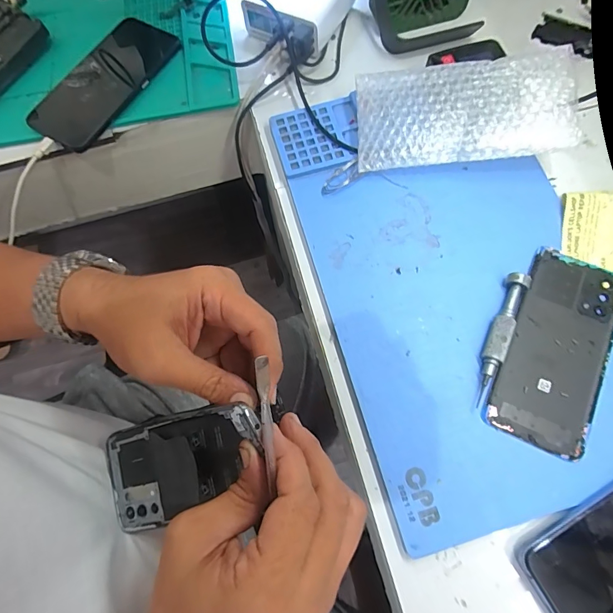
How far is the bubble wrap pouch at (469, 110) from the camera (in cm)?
32.9
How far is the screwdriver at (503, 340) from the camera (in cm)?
30.1
